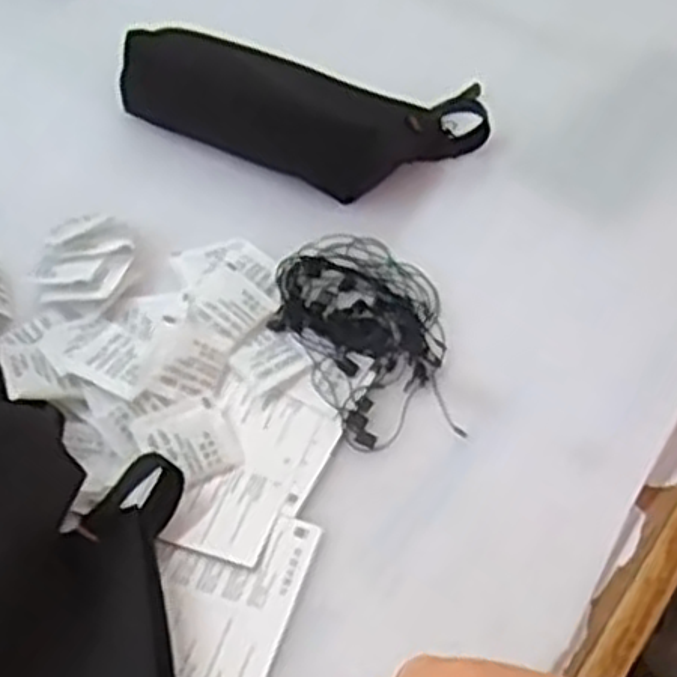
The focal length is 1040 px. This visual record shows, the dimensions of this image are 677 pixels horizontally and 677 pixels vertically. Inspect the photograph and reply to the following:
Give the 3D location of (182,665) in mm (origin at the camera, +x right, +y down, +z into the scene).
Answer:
(-65, 136, 432)

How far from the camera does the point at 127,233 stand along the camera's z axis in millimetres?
556

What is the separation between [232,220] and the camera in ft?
1.975

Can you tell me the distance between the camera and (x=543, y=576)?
46.9 centimetres

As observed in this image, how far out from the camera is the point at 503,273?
22.21 inches

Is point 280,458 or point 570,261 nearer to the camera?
point 280,458

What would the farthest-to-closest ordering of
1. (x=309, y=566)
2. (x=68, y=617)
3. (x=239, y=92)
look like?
(x=239, y=92), (x=309, y=566), (x=68, y=617)

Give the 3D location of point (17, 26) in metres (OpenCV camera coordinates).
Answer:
(-0.207, -0.201, 0.677)

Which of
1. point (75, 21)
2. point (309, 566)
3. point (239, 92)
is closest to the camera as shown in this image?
point (309, 566)

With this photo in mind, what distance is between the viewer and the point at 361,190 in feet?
1.964

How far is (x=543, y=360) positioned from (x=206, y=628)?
8.55 inches

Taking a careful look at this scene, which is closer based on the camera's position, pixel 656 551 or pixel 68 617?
pixel 68 617

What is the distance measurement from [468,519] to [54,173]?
0.321 m

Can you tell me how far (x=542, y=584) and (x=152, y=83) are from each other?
1.180 ft

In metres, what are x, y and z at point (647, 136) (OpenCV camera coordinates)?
(0.189, -0.124, 0.630)

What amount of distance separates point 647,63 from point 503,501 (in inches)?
13.09

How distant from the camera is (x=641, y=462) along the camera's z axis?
0.505m

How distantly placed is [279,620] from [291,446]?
8.6 cm

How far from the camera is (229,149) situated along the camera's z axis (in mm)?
611

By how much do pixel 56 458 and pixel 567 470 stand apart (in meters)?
0.239

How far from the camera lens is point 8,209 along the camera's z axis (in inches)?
23.96

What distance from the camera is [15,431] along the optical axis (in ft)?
1.372

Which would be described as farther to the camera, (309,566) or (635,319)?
(635,319)
